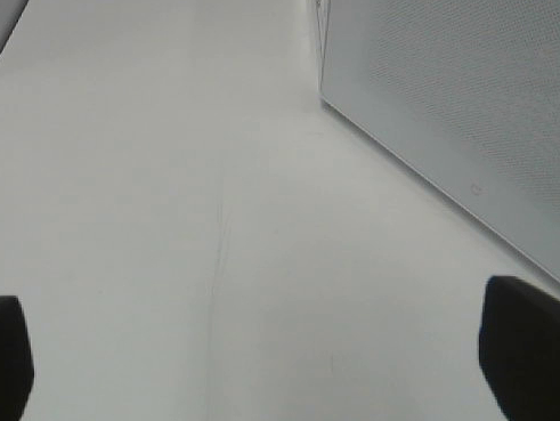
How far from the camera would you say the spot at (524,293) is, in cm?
11 centimetres.
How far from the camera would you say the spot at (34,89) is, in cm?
56 centimetres.
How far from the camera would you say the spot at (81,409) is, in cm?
36 centimetres.
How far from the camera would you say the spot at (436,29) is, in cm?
39 centimetres.
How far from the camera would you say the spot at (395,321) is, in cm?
40 centimetres.
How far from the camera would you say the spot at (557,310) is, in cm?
10 centimetres.
